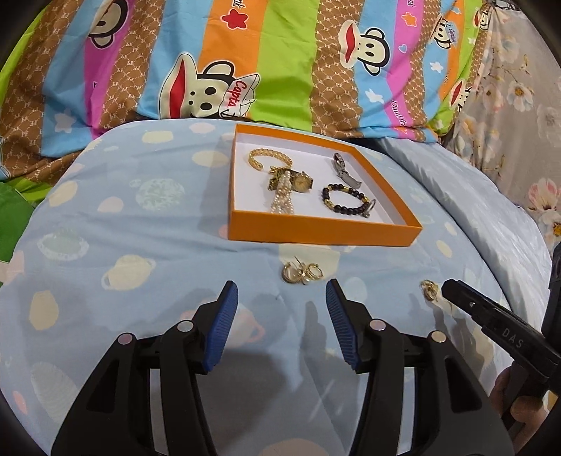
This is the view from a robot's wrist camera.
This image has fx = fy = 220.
From the gold watch near (x=301, y=181), how far is the silver clasp near (x=343, y=172)? Answer in inches. Roughly is fine. Tell me briefly.

They're about 4 inches apart.

Find the real distance, not the image one, between the striped monkey-print quilt near (x=280, y=62) and the orange box near (x=315, y=234). Answer in inches. Roughly is fine. Tell me briefly.

Approximately 17 inches.

Estimate how far from the lens the orange box near (x=315, y=234) is. Answer in inches. Roughly is fine. Tell me briefly.

Roughly 7 inches from the viewpoint.

what depth is the spot at pixel (x=253, y=350) at
Answer in inches. Roughly is fine. Tell me briefly.

Looks like 5 inches.

Is it the case that the spot at pixel (x=296, y=402) is closer to the camera than the silver clasp near (x=343, y=172)? Write 1 for yes and 0 for no.

1

The spot at pixel (x=405, y=96) is how far from the spot at pixel (x=139, y=307)? Answer in inches. Roughly is fine. Tell me briefly.

Looks like 34 inches.

Could you estimate how far the gold watch near (x=301, y=181) is from the camera? Answer in inches. Roughly is fine. Tell me briefly.

Maybe 10 inches.

The striped monkey-print quilt near (x=280, y=62) vs the spot at pixel (x=405, y=96): is the first one farther from the camera? Write 1 for yes and 0 for no.

0

